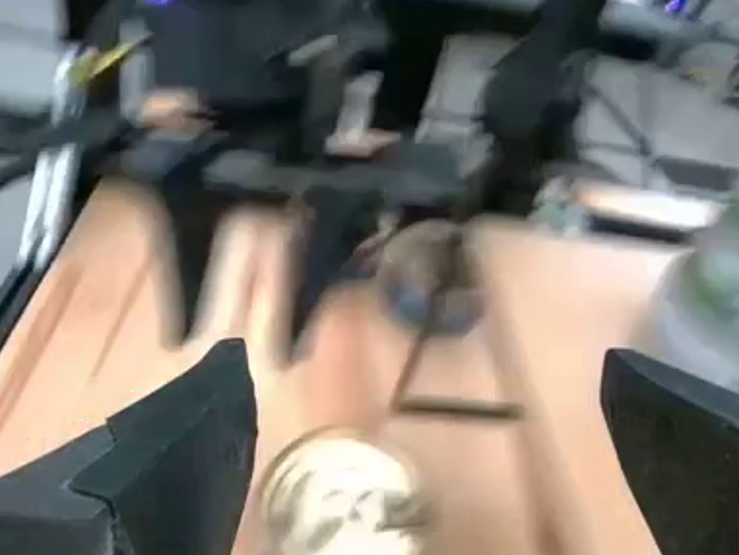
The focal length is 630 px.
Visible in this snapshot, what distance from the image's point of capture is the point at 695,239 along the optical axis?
271 mm

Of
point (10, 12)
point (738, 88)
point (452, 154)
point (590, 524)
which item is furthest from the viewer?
point (738, 88)

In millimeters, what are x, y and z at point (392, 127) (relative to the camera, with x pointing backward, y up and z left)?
(-883, 212, -33)

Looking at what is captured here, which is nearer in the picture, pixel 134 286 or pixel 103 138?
pixel 103 138

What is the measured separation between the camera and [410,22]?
800 mm

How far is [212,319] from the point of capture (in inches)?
17.34

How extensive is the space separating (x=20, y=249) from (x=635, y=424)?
452 mm

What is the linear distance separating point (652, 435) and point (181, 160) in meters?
0.23

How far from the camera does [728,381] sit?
24.9 centimetres

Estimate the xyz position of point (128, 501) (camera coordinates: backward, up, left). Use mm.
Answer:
(-62, -22, 23)

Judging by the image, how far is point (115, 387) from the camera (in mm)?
378

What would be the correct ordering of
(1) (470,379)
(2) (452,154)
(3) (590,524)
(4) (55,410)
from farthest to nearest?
(1) (470,379) → (4) (55,410) → (2) (452,154) → (3) (590,524)

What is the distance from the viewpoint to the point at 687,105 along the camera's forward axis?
4.03 m

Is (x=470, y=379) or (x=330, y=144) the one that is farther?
(x=470, y=379)

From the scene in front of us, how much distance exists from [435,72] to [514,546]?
64.6 cm

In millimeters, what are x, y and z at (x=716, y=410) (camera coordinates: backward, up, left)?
(-79, -17, -44)

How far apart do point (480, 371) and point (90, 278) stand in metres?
0.28

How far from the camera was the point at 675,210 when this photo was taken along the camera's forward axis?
2.404ft

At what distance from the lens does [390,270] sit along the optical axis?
0.50 metres

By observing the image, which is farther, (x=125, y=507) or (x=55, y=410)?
(x=55, y=410)

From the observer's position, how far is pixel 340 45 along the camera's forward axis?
0.25 meters

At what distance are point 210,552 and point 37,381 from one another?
1.090 ft

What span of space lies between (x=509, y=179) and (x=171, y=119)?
35.0 cm
